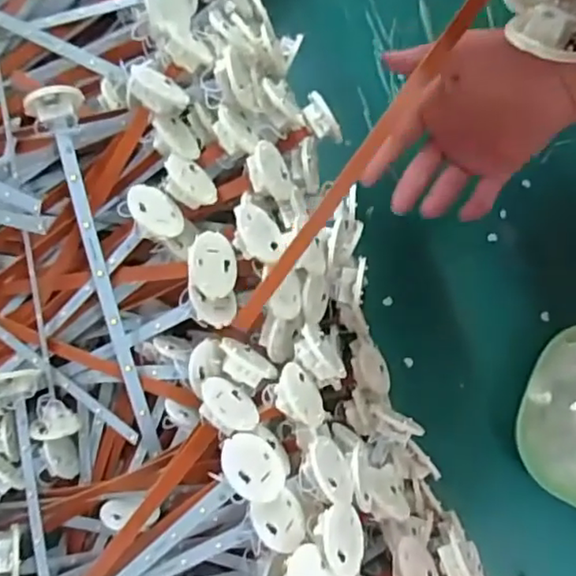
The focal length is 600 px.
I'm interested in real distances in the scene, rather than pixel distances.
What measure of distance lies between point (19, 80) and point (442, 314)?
40.0 cm

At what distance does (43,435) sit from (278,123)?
0.921 ft

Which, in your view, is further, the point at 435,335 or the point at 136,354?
the point at 435,335

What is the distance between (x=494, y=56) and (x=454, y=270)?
18.8 cm

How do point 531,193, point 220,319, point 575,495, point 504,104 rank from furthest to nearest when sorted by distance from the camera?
point 531,193
point 575,495
point 504,104
point 220,319

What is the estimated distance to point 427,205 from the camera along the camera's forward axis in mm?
407

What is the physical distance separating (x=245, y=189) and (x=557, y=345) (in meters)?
0.295

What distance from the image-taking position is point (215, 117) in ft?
1.266

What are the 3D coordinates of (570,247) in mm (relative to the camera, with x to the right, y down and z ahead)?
(247, -35, 540)

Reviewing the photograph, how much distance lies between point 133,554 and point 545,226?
1.403 ft

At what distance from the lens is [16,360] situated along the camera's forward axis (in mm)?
455

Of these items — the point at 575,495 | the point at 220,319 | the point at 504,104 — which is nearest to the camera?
the point at 220,319

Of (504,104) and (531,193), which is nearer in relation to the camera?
(504,104)

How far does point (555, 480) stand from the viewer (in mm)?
485

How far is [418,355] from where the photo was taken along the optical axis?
1.681 feet

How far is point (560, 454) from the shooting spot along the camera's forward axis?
49.4 cm

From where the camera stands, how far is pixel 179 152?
384 mm

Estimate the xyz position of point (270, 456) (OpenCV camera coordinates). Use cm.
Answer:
(-1.0, 9.4, 33.2)

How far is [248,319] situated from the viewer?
0.358m

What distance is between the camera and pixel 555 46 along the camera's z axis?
0.256m

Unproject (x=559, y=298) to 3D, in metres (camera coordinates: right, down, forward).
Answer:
(0.235, 0.010, 0.535)

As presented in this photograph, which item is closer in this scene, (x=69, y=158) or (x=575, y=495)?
(x=69, y=158)

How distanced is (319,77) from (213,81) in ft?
0.657
